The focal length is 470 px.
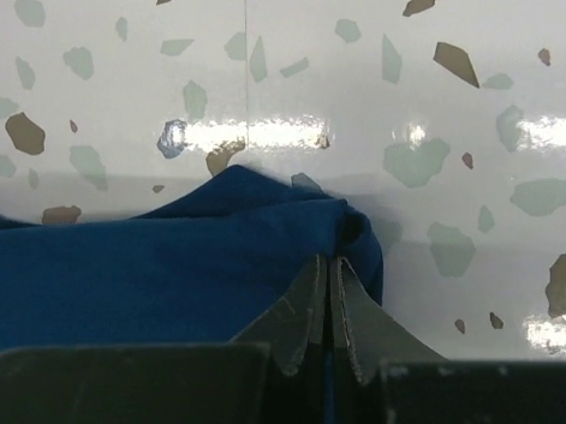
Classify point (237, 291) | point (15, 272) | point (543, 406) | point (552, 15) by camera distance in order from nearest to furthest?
point (543, 406) → point (552, 15) → point (237, 291) → point (15, 272)

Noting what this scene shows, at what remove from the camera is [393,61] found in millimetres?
152

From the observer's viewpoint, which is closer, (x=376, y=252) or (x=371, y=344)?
(x=371, y=344)

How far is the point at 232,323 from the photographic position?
17.0 cm

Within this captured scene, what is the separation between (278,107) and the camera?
16.8 cm

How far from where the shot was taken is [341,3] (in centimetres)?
15.5

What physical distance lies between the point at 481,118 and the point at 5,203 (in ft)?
0.657

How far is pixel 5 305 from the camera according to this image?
196 millimetres

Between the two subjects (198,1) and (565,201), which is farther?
(198,1)

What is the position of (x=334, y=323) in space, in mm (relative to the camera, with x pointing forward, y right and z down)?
(91, 10, 22)

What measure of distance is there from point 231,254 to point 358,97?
69mm

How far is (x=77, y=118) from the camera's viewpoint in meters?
0.199

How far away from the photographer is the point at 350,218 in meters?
0.158

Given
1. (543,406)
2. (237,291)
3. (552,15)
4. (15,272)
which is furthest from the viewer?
(15,272)

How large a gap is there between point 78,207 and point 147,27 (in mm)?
79

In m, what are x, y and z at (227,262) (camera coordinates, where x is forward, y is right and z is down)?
(0.168, -0.019, 0.018)

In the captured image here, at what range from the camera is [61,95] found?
0.200 m

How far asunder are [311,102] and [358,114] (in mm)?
17

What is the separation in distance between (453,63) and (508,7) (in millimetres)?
23

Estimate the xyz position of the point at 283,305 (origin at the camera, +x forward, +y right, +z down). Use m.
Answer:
(0.102, 0.000, 0.020)

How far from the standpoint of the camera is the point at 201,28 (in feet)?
0.570

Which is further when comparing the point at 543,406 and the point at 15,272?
the point at 15,272

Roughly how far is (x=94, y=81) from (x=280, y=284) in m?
0.109
